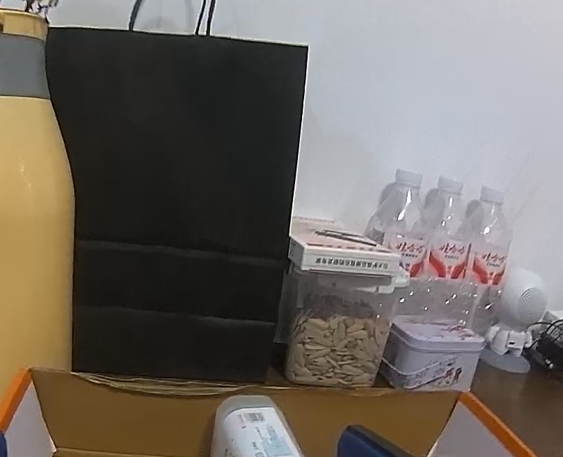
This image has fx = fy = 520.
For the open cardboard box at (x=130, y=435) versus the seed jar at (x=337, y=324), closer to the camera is the open cardboard box.
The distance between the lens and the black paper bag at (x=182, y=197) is 46.4 centimeters.
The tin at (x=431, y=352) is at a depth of 52.3 centimeters.
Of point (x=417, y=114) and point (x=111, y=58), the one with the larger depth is point (x=417, y=114).
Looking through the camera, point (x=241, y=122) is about 46.1 centimeters away.
